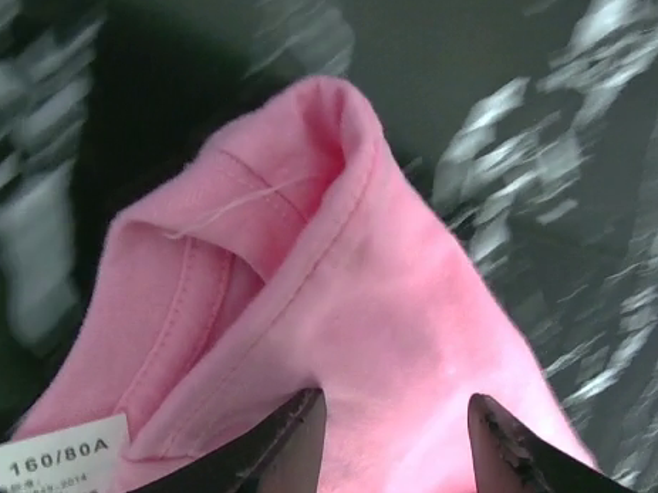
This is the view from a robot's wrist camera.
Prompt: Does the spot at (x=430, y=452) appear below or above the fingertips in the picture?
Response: below

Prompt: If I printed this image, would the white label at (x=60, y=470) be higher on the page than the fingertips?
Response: no

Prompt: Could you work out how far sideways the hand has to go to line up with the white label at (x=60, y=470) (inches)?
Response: left: 2.8 inches

